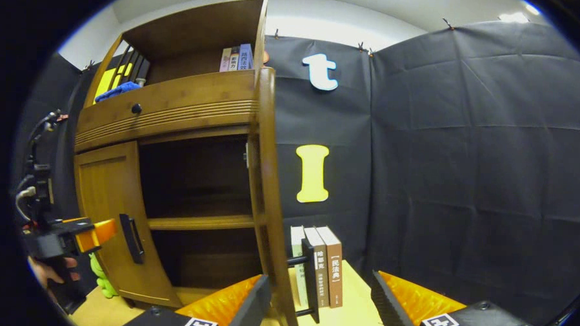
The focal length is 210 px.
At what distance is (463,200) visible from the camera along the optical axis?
1.968ft

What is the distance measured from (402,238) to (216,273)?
90.0cm

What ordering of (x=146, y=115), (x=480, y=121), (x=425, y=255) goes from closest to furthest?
(x=146, y=115) < (x=480, y=121) < (x=425, y=255)

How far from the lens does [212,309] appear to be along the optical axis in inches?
3.18

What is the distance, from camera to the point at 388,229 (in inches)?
38.69

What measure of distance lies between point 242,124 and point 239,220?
245mm

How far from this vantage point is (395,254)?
0.903m

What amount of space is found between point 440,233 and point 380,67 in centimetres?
113.8

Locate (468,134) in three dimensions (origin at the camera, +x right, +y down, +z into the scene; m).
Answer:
(0.702, -0.158, 0.593)

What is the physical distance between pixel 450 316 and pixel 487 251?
836mm

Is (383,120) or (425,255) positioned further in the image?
(383,120)

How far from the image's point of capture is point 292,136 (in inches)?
41.66

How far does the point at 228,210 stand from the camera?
1.815ft

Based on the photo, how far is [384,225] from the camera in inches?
39.96

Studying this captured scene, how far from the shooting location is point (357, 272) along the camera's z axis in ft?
3.608

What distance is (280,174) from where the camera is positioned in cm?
104.2

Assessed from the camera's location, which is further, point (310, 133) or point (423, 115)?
point (310, 133)

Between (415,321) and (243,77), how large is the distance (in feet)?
1.690

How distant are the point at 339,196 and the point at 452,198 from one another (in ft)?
1.968

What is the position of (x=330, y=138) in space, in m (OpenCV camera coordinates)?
(0.217, -0.155, 1.095)

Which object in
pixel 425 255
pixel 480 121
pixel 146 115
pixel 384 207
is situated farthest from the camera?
pixel 384 207

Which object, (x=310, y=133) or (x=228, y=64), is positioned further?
(x=310, y=133)

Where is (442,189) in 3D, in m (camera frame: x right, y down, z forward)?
(0.651, 0.116, 0.707)
